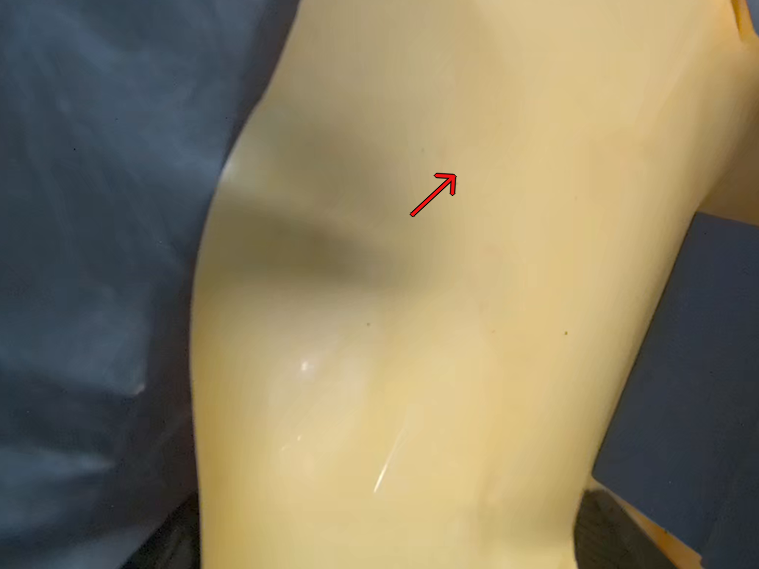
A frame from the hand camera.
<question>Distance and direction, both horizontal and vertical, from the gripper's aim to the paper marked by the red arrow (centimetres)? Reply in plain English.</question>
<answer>Roughly 1.3 cm to the right and 4.7 cm up.</answer>
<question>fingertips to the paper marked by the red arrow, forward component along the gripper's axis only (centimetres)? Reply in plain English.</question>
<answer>5.2 cm more.</answer>
